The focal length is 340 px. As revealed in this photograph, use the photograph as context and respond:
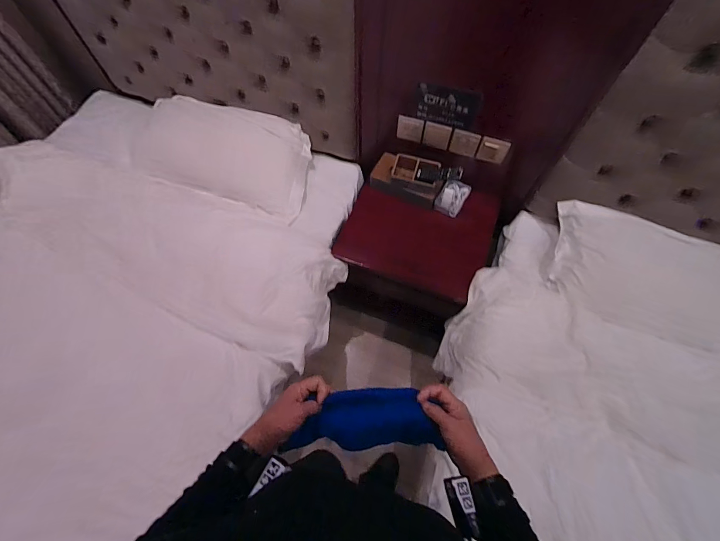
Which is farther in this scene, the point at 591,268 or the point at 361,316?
the point at 361,316

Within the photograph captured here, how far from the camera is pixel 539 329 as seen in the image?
1.018 metres

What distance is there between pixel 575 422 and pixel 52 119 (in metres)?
2.395

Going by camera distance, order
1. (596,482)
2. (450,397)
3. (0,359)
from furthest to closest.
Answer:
(0,359)
(596,482)
(450,397)

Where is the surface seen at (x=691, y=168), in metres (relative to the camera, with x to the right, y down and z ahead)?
(0.887, -0.273, 0.899)

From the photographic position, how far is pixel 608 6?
0.768m

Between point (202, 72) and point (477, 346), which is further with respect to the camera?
point (202, 72)

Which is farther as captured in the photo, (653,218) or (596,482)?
(653,218)

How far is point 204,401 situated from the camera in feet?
3.123

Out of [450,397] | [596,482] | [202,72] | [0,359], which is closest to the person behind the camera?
[450,397]

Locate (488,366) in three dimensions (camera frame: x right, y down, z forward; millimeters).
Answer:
(378, 281, 988)

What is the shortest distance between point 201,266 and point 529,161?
1149mm

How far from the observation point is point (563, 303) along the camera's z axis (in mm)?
1039

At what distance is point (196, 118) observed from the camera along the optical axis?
4.368ft

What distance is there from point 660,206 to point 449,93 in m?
0.703

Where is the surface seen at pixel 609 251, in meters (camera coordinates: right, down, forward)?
(0.836, -0.064, 1.128)

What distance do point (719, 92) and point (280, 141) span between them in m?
1.216

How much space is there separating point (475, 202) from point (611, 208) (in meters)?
0.411

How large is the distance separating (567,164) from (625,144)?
0.143 m

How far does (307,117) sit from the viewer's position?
1.232 m

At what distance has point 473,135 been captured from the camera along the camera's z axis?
1.060 m

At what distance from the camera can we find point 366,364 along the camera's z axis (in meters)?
1.500

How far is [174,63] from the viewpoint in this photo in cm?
126.6
